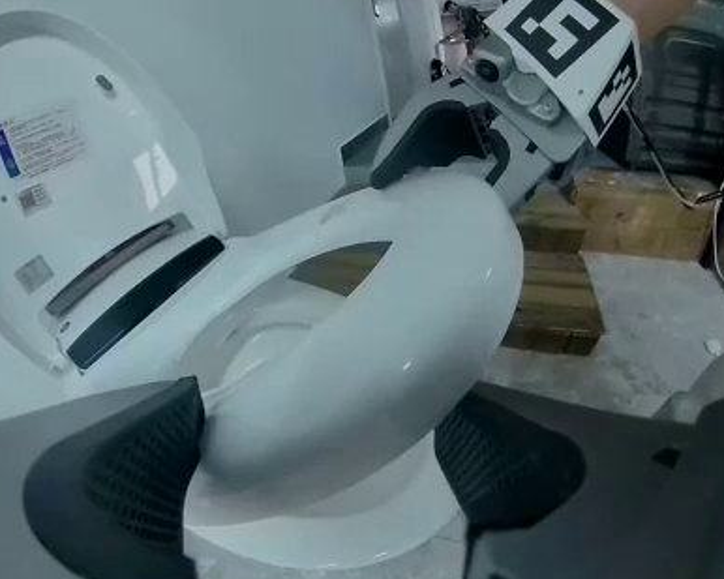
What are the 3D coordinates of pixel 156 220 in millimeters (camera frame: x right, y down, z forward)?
(-365, -115, 415)

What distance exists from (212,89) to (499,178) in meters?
0.798

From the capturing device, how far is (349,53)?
4.125 feet

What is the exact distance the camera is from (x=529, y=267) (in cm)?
91.3

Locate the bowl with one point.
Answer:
[319,529]

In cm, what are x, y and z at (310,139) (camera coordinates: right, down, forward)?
(-20.6, -62.9, 106.7)

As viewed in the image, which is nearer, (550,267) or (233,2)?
(233,2)

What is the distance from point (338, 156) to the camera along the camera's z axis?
4.327 feet

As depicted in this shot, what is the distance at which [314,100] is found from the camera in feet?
3.399

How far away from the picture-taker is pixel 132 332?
321 mm

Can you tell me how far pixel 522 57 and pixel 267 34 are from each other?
102.2cm

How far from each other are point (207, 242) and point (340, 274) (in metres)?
0.624

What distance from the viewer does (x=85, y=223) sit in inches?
12.24

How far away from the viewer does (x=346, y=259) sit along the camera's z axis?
1.105 m

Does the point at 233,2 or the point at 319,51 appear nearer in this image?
the point at 233,2

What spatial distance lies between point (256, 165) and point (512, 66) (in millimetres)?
845

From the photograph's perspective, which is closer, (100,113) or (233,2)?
(100,113)

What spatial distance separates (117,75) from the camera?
0.297 metres
